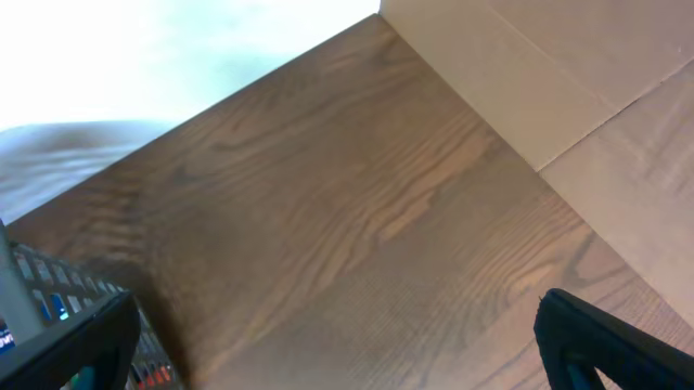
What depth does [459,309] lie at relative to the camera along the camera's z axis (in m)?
0.495

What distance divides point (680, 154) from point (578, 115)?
111 millimetres

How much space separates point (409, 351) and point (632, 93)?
408mm

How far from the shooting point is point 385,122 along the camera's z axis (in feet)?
1.943

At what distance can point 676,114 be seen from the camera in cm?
36.3

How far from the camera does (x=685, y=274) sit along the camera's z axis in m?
0.461

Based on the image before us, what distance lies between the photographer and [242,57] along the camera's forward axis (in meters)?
0.551

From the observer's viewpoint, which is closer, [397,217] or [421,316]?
[421,316]

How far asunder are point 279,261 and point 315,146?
0.629 feet

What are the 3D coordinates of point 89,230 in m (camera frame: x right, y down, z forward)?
(-0.380, 0.055, 0.521)

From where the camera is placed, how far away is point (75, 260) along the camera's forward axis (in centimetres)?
50.6

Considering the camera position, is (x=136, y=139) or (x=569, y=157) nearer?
(x=569, y=157)

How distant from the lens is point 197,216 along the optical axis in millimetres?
531

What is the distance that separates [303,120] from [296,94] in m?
0.053

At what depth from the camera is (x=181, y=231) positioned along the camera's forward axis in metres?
0.523

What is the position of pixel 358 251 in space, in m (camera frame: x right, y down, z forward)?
(0.022, 0.086, 0.519)

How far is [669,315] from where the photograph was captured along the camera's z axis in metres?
0.498

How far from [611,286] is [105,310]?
631 mm

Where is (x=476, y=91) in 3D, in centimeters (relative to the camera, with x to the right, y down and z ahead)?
(21.9, -16.8, 57.8)

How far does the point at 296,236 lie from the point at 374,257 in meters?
0.119
